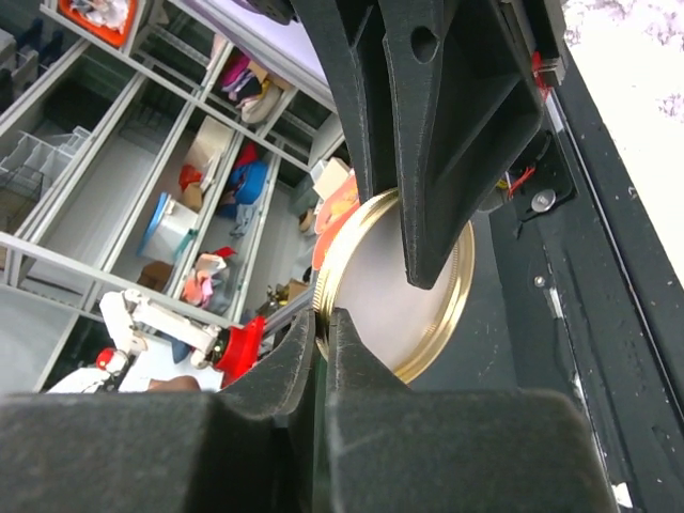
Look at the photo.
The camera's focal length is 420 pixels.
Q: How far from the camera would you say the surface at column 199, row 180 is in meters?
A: Approximately 2.46 meters.
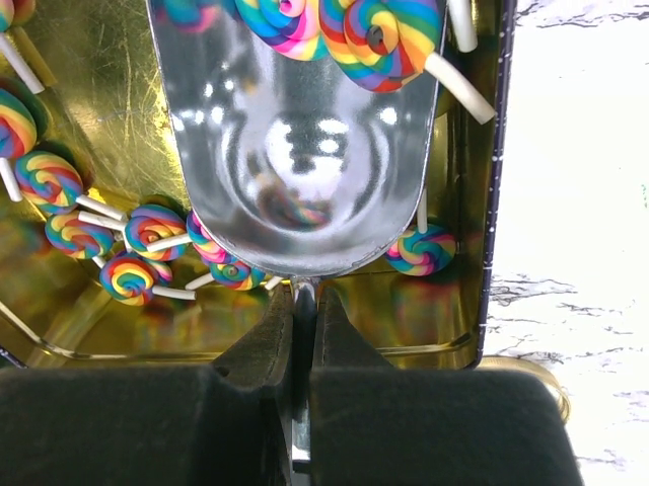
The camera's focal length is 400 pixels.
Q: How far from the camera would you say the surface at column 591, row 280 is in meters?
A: Approximately 0.17 meters.
